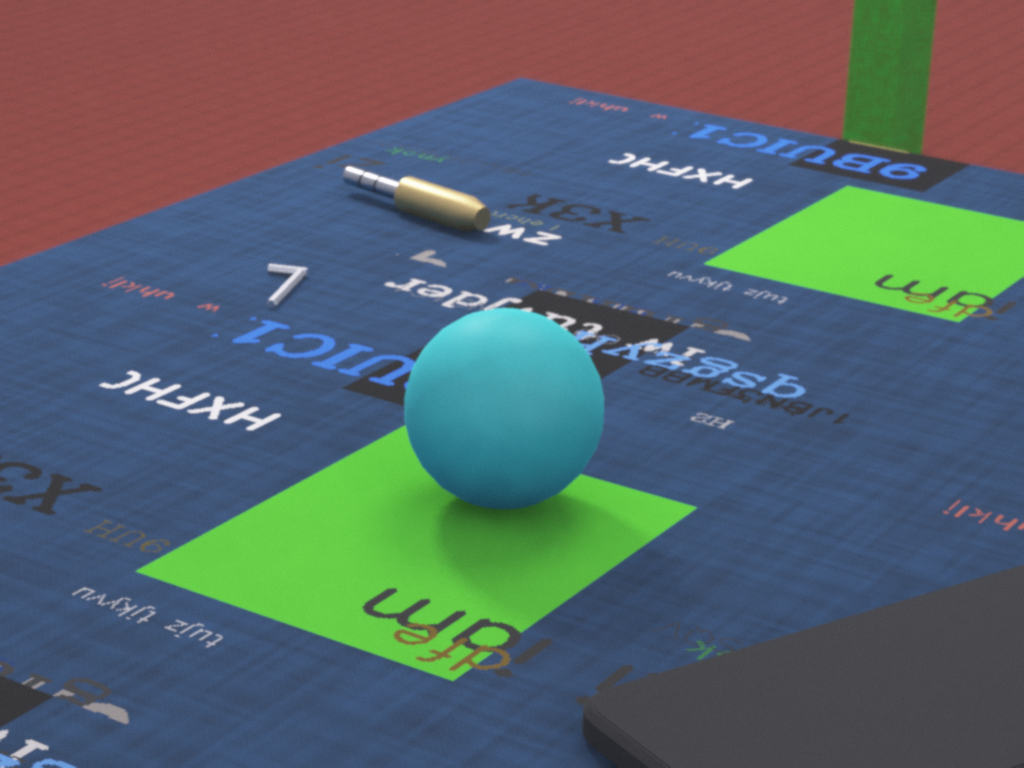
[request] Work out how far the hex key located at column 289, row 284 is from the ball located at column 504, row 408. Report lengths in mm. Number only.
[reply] 188
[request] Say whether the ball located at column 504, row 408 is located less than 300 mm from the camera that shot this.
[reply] Nope
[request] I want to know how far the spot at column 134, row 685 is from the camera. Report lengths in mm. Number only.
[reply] 505
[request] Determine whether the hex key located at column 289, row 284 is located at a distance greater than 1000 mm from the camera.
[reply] Nope
